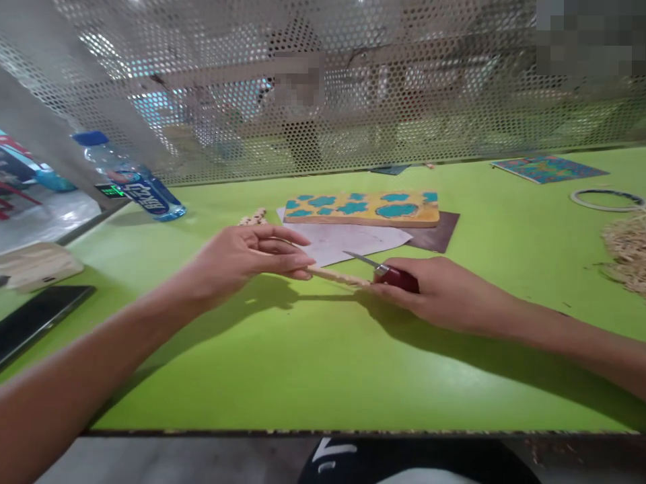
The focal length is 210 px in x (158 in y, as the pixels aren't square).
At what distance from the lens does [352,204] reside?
40.9 cm

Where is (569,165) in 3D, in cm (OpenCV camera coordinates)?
(58.0, -23.9, 49.1)

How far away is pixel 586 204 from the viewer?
36.8 cm

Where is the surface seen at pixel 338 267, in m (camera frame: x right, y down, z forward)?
(0.023, 0.049, 0.302)

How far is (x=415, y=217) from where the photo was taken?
14.05 inches

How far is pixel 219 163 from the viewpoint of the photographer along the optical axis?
0.62m

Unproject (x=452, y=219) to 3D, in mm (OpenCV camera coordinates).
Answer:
(224, -51, 365)

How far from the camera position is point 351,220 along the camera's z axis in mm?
378

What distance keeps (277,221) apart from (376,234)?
19.9cm

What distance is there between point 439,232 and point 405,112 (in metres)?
0.50

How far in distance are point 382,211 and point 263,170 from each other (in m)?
0.43

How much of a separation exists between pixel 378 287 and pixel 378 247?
0.381ft

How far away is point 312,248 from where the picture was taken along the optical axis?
334mm

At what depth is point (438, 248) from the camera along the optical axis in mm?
309

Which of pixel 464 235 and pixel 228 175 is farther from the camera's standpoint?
pixel 228 175

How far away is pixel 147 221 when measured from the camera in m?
0.50

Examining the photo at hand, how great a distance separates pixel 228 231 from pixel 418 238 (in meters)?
0.27

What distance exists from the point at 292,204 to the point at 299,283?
0.777 ft

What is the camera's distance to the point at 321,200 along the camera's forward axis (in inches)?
17.07
